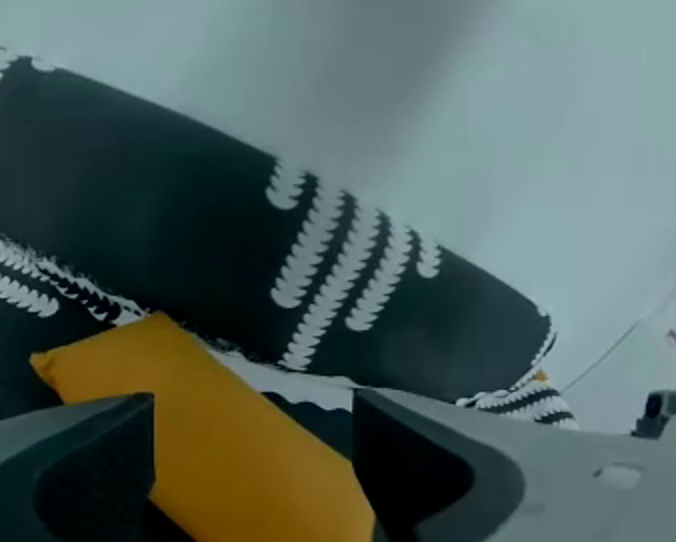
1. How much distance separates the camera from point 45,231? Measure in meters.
0.300 meters
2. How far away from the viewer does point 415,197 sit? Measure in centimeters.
50.3 centimeters
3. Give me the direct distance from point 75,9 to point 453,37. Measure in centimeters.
54.0 centimeters
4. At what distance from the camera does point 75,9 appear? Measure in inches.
8.8 inches
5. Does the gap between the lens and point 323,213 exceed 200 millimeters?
yes
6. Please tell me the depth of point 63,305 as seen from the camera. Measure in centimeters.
32.3 centimeters
